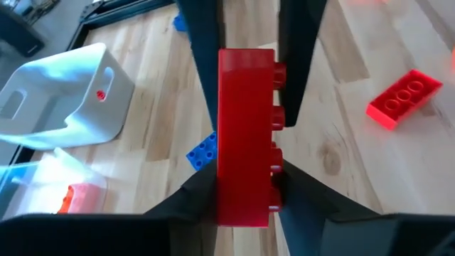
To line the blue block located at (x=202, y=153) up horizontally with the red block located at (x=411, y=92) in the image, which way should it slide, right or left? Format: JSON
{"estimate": "right"}
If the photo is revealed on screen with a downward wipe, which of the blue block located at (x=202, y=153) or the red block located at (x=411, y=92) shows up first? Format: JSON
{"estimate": "the red block"}
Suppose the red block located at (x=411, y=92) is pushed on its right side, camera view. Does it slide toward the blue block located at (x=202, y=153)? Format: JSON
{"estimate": "yes"}
